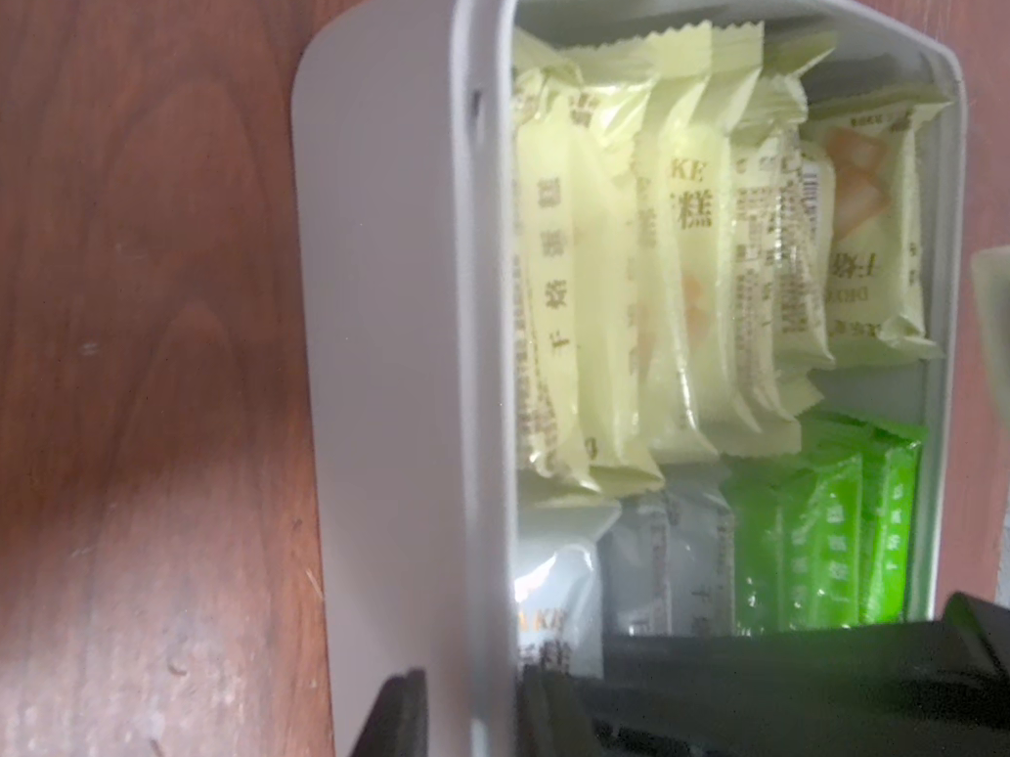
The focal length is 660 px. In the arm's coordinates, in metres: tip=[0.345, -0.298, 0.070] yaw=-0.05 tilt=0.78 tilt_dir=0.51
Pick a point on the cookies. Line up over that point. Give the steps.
Cookies: pixel (670, 287)
Spot straight below the gripper: (459, 669)
Error right in the image ~ 0.061 m
Error up in the image ~ 0.051 m
Image right, in the arm's axes = (cos(yaw), sin(yaw)) = (cos(-0.05), sin(-0.05)) = (0.999, -0.050)
Image up, in the arm's axes = (-sin(yaw), cos(yaw)) = (0.050, 0.999)
Move = error right * image right + error up * image up = 0.061 * (0.999, -0.050) + 0.051 * (0.050, 0.999) = (0.063, 0.048) m
Target = tip + move = (0.345, -0.298) + (0.063, 0.048) = (0.408, -0.250) m
Distance to move = sqrt(0.063**2 + 0.048**2) = 0.079 m
Lined up before the move (within 0.02 m)? 0.079 >= 0.02, so no
